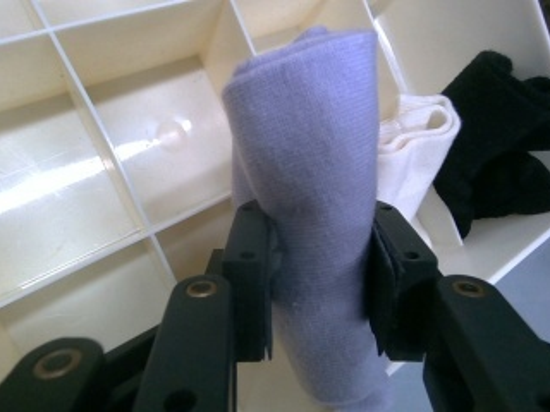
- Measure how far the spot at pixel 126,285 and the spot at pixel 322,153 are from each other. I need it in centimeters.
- Straight line: 11.2 centimeters.
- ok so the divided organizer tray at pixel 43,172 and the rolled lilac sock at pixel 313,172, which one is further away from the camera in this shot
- I think the divided organizer tray.
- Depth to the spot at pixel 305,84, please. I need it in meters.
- About 0.073 meters from the camera.
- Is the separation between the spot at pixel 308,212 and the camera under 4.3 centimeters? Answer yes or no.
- no
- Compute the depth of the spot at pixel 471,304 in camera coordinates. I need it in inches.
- About 2.5 inches.
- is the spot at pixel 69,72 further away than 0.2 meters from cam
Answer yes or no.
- no
